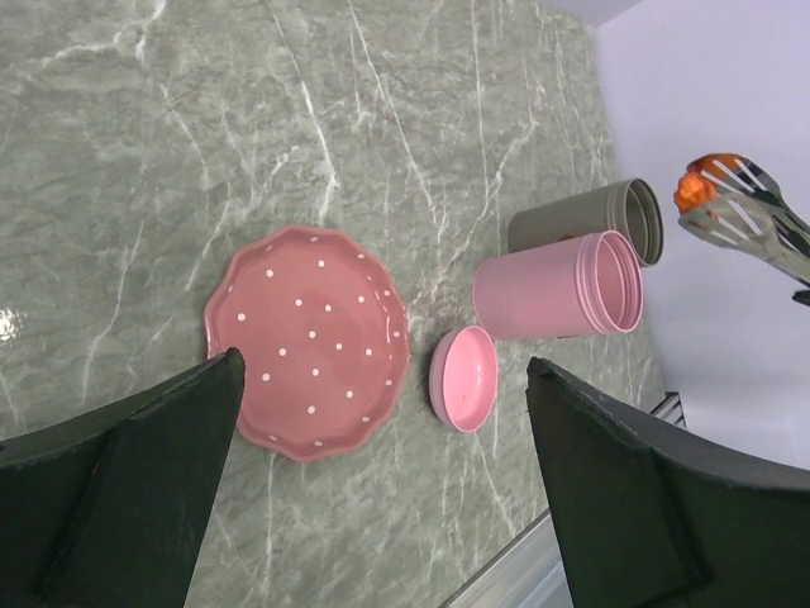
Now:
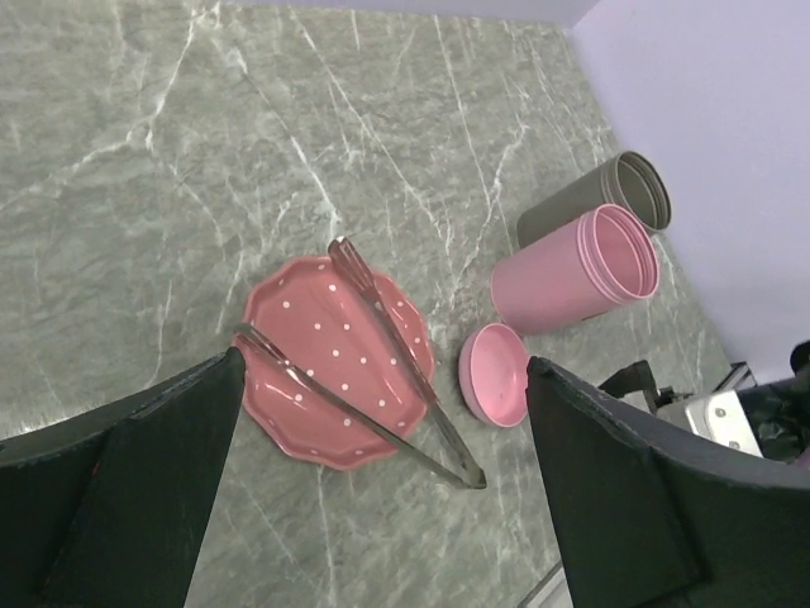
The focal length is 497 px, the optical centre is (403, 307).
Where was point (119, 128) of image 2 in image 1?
[106, 26]
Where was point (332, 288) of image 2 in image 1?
[320, 263]
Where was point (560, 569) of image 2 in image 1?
[489, 572]
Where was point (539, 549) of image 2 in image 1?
[470, 551]
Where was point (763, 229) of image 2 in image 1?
[727, 275]
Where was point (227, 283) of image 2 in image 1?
[206, 234]
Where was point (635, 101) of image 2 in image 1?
[640, 121]
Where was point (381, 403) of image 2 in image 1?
[349, 394]
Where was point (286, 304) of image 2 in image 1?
[270, 273]
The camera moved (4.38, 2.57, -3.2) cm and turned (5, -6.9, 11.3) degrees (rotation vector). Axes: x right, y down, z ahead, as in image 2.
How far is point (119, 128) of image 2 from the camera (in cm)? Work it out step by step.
In image 1: (106, 26)
Lens distortion: small
Without the rotation = (106, 26) rotated by (-5, 6.9, -11.3) degrees = (152, 147)
Disparity in x = 152 - 119 = 33 px
Pixels from centre = 152 - 403 = -251 px
Depth = (focal length × move right - pixels from centre × move ahead) / disparity = (497 × 4.38 - (-251) × (-3.2)) / 33 = (2176.86 - 803.2) / 33 = 1373.66 / 33 = 41.6 cm
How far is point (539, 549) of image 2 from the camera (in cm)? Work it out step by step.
In image 1: (470, 551)
Lens distortion: small
Without the rotation = (470, 551) rotated by (-5, 6.9, -11.3) degrees = (592, 590)
Disparity in x = 592 - 539 = 53 px
Pixels from centre = 592 - 403 = 189 px
Depth = (focal length × move right - pixels from centre × move ahead) / disparity = (497 × 4.38 - 189 × (-3.2)) / 53 = (2176.86 - (-604.8)) / 53 = 2781.66 / 53 = 52.5 cm
